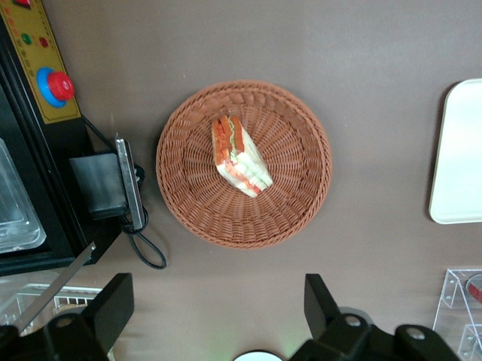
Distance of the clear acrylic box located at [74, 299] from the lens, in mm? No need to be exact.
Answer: 645
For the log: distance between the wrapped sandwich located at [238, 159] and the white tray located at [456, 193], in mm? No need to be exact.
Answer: 439
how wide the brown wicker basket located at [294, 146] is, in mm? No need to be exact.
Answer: 287
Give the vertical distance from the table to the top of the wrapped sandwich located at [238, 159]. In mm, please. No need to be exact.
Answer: 136
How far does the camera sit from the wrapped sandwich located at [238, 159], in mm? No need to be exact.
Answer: 401
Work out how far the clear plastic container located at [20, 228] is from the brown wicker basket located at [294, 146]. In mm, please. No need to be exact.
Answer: 457
